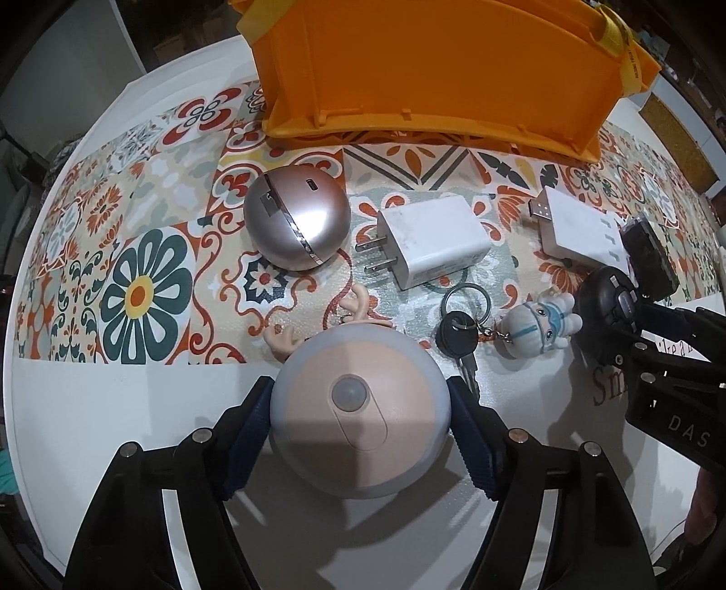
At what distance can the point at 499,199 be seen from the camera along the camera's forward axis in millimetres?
157

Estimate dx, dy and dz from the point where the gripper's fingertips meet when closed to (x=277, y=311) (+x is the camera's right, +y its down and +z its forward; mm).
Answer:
(-41, -33, 5)

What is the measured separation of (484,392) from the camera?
0.403ft

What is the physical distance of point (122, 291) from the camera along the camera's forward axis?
140 mm

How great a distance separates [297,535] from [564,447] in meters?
0.151

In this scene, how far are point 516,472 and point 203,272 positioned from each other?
170 mm

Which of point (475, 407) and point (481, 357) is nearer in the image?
point (475, 407)

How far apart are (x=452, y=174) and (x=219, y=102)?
0.244 meters

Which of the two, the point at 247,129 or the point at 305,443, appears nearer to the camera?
the point at 305,443

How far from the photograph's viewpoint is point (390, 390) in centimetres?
9.2

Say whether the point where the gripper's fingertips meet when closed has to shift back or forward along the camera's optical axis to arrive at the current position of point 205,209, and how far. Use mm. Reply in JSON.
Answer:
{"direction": "forward", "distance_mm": 26}

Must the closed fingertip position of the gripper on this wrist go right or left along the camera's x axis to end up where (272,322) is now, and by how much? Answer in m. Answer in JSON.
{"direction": "left", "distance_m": 0.043}

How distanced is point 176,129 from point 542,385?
36.8 centimetres

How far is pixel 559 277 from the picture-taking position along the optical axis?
14.0 centimetres

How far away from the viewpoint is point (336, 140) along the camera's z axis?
17.2 cm

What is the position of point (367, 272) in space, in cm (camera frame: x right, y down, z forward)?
(0.4, -1.8, 14.1)

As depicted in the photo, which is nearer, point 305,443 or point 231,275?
point 305,443

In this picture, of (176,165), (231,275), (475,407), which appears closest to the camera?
(475,407)

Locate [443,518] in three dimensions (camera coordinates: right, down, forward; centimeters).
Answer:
(4.2, 10.4, 10.5)

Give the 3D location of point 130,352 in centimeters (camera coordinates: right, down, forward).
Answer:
(-14.2, 2.7, 12.8)

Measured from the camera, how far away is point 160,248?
0.148 meters

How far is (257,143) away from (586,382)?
27.6cm

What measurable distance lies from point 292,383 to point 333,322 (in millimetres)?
44

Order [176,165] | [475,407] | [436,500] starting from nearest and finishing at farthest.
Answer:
[475,407], [436,500], [176,165]

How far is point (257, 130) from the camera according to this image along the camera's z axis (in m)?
0.180

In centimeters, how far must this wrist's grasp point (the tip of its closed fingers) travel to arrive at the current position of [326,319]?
3.4

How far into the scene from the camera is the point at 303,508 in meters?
0.107
